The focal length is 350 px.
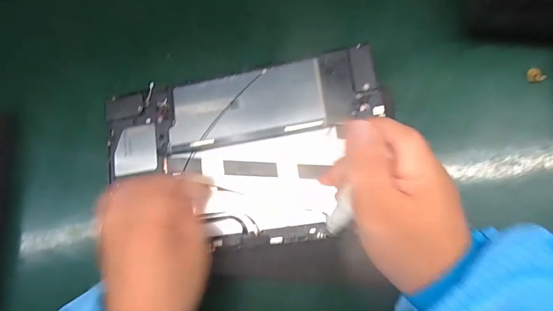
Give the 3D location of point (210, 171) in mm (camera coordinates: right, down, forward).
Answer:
(-56, 14, 290)

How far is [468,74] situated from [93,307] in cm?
32.7

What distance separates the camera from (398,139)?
0.192 meters

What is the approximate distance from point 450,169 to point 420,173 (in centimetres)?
10.9

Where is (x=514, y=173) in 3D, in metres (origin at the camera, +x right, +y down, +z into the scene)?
(0.183, 0.014, 0.273)

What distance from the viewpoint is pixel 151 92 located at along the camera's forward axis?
31.5cm

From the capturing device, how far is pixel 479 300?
17.1 cm

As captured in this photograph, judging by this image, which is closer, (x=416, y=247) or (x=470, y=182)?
(x=416, y=247)

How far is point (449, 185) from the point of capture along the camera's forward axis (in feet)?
0.637

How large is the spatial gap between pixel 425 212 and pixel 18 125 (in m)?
0.409

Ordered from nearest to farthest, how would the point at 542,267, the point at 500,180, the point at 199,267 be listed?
1. the point at 542,267
2. the point at 199,267
3. the point at 500,180

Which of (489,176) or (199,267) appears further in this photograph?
(489,176)

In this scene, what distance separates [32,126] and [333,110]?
1.119 feet

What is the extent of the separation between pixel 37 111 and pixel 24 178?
82 mm

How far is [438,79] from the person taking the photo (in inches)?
11.60

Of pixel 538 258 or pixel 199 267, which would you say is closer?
pixel 538 258

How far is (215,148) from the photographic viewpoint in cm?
29.4

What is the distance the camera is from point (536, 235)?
0.184 m

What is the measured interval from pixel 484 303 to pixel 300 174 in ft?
0.522

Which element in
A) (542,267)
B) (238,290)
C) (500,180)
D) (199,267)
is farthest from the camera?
(238,290)

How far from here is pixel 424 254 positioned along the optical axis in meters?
0.184

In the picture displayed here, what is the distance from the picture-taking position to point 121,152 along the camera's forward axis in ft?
1.024

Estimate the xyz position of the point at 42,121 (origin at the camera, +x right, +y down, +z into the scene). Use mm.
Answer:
(-276, -40, 409)
